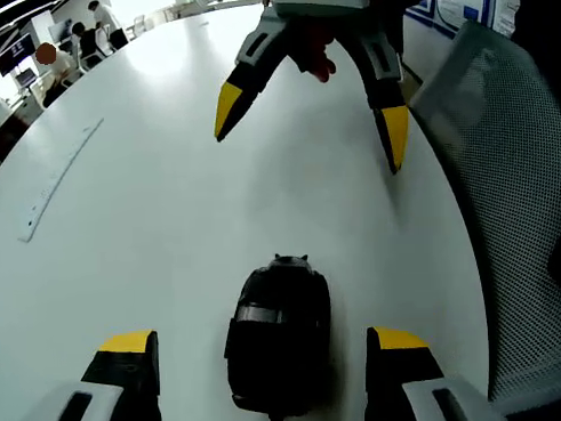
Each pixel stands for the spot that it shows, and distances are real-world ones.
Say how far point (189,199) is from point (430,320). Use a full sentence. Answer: The real-world distance between point (189,199) and point (430,320) is approximately 26cm.
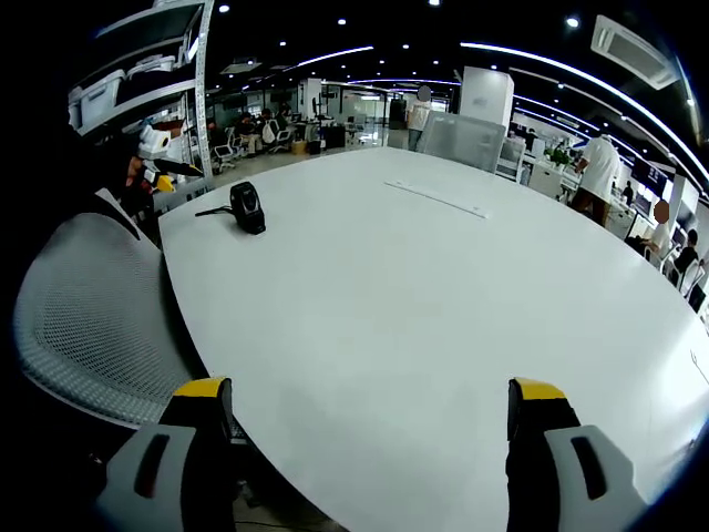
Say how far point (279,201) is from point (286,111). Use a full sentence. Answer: The real-world distance between point (279,201) and point (286,111) is approximately 615cm.
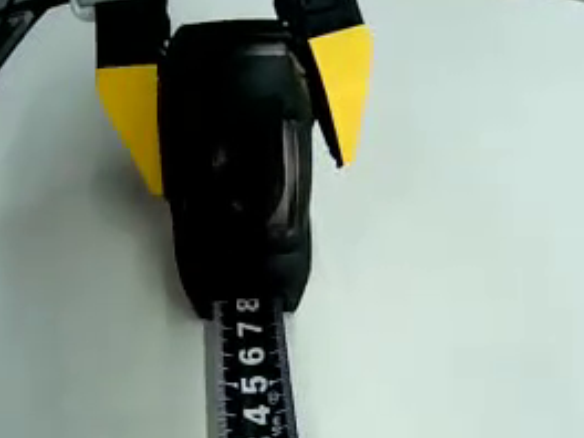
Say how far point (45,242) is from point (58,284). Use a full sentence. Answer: The real-world distance between point (45,242) and point (58,284) is approximately 3cm.
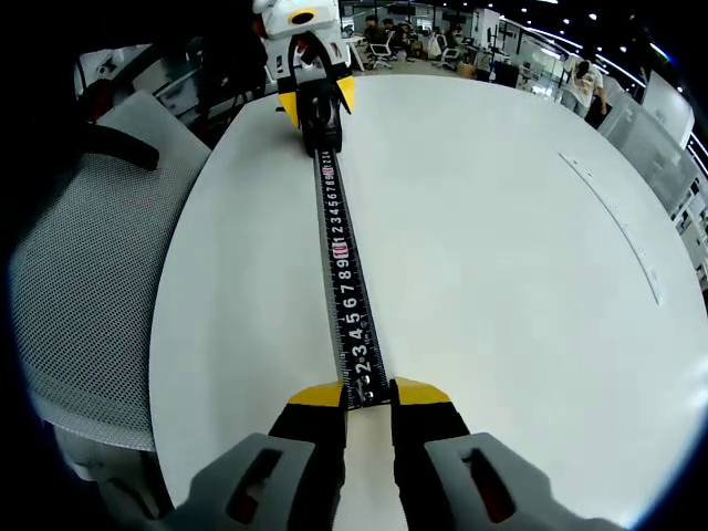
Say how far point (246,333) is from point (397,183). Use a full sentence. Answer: The real-world distance between point (246,333) and point (397,183) is approximately 19cm.
